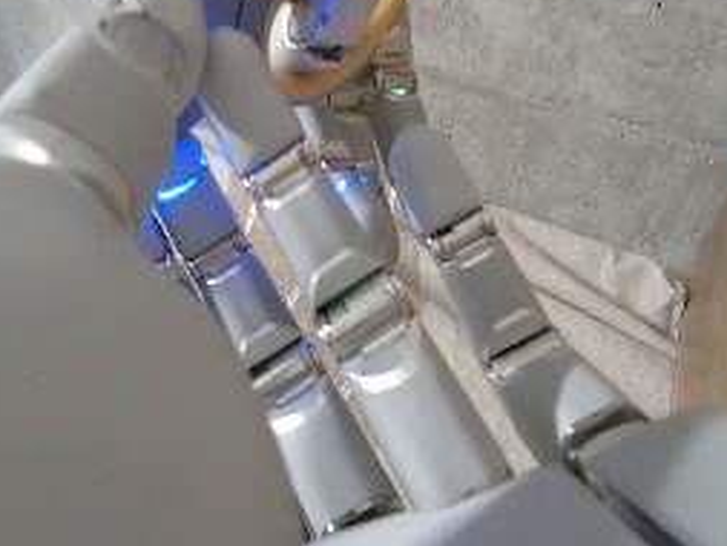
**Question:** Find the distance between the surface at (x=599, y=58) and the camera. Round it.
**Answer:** 84 cm

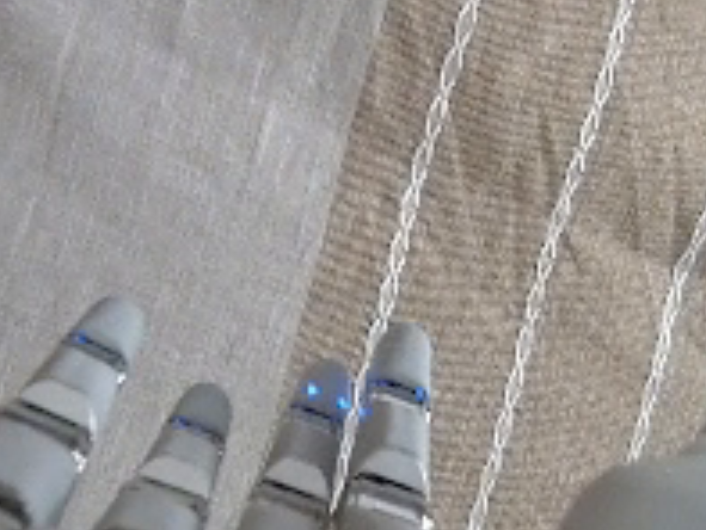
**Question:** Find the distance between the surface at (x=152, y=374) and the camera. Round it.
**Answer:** 52 cm

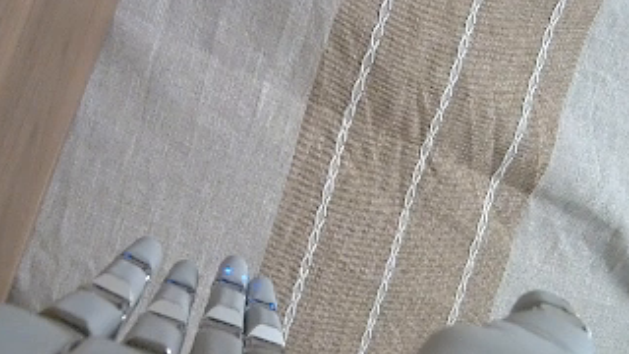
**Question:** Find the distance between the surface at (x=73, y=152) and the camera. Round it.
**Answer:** 48 cm

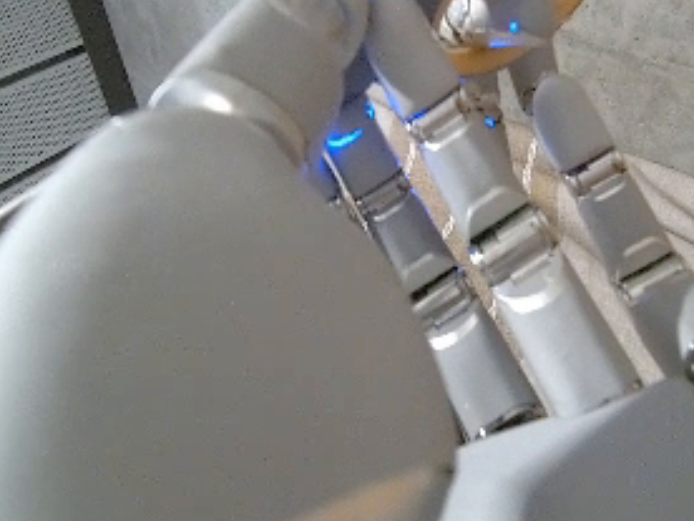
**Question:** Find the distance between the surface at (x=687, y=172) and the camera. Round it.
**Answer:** 82 cm

